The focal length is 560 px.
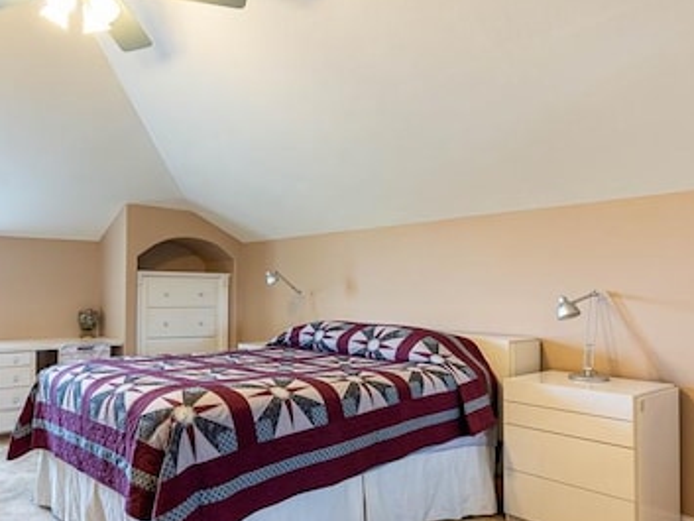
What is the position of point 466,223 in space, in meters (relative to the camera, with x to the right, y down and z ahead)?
(0.77, -0.24, 3.97)

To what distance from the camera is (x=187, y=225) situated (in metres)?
5.21

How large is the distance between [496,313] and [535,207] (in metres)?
0.70

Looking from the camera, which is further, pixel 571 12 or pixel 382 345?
pixel 382 345

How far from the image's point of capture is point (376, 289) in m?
4.46

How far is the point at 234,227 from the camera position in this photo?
5.30 m

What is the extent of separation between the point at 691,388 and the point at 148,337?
3.94m

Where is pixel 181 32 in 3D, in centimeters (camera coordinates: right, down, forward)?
(-94, -127, 306)

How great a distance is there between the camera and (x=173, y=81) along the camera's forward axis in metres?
3.48

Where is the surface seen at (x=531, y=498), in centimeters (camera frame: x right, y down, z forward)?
(90, 121, 299)

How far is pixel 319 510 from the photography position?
2371 millimetres

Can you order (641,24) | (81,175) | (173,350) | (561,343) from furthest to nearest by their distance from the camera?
(173,350), (81,175), (561,343), (641,24)

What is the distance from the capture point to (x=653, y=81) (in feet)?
8.63

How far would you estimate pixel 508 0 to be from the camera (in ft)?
8.00

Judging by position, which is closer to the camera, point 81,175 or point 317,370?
point 317,370

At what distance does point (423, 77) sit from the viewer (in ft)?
9.59

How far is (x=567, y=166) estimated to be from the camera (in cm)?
325

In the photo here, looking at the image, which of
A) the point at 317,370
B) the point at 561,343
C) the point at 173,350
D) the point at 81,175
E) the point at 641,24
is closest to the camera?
the point at 641,24

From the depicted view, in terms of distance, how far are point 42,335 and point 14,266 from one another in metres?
0.68

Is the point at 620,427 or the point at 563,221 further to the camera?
the point at 563,221

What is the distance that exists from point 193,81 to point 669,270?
9.26ft

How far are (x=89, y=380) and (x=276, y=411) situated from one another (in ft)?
3.16

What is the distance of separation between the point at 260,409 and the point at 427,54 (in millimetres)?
1820
